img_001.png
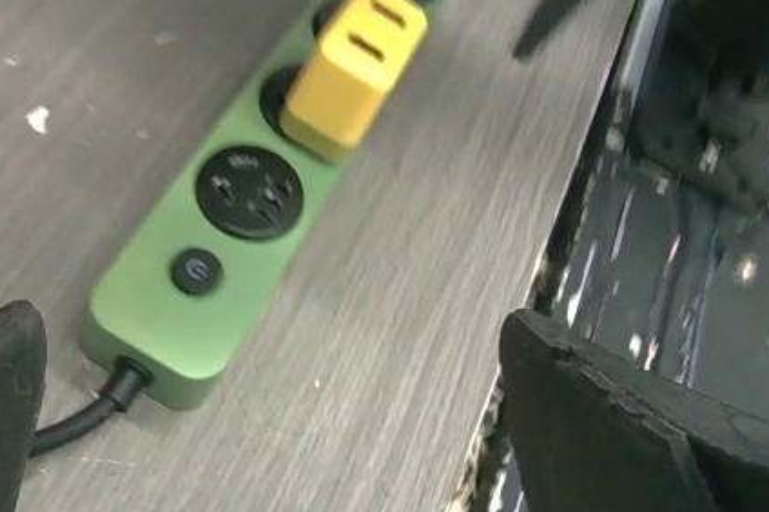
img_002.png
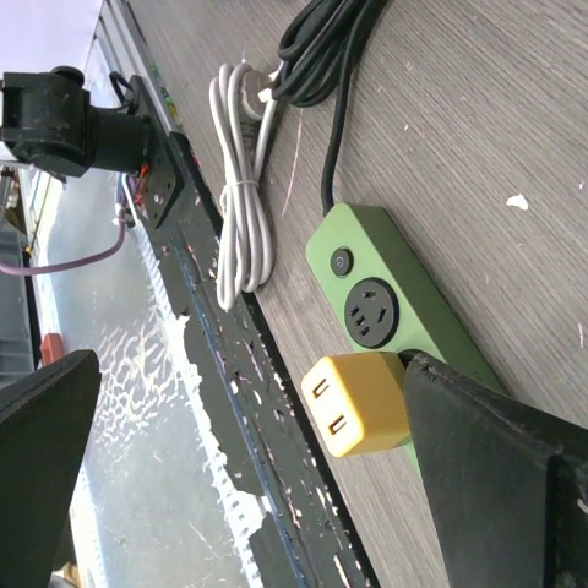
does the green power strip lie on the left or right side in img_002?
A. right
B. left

A. right

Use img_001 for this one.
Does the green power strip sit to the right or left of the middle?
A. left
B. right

A. left

